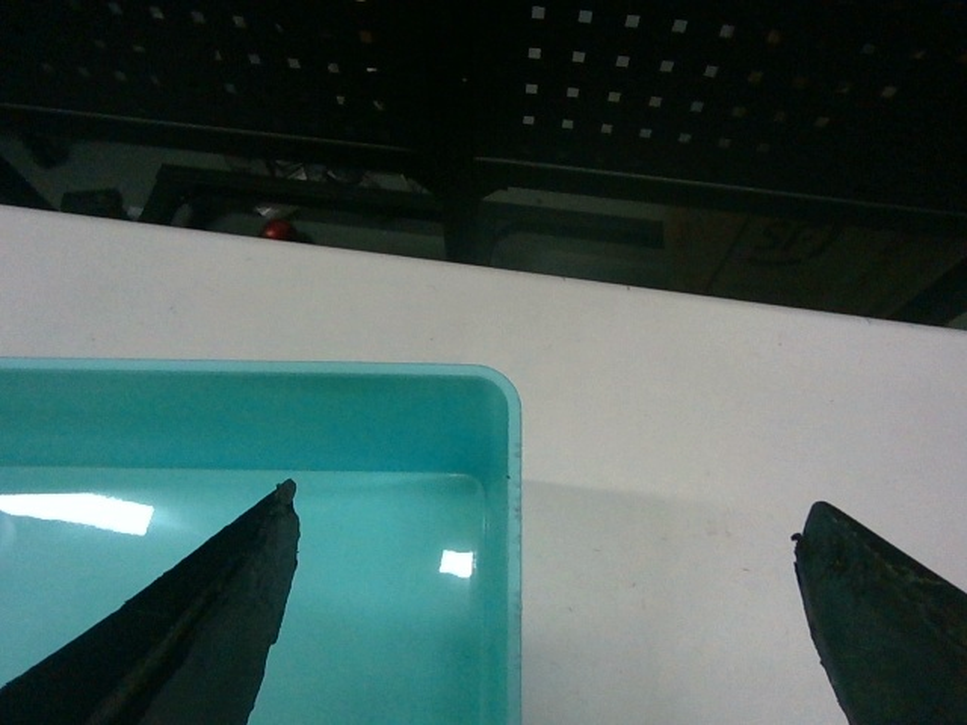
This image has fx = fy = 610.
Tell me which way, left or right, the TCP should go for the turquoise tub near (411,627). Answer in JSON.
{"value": "left"}
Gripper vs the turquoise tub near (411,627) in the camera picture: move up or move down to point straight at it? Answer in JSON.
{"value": "down"}
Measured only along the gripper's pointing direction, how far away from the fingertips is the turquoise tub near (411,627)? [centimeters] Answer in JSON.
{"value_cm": 8.4}
